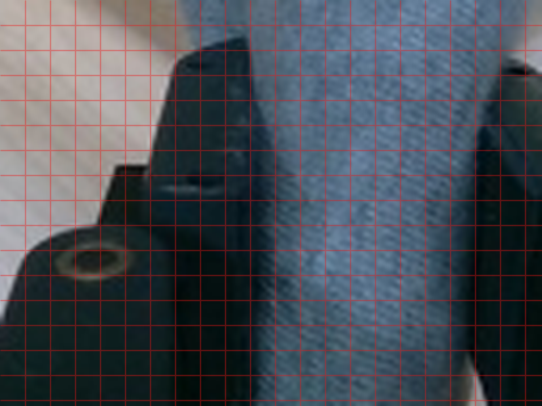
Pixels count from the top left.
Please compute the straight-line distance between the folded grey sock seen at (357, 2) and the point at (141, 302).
0.031 m
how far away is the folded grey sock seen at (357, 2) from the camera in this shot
0.077 m
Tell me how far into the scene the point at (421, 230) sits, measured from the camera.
0.084 m
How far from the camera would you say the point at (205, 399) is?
0.083 m
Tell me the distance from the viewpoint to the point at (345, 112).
0.081 m
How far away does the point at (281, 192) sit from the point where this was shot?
0.085 m
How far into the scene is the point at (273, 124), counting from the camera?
0.085 m
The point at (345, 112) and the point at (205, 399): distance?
0.028 m
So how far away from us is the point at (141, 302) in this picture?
0.066 m
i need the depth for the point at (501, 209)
0.082 m
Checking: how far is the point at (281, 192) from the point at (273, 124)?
0.006 m
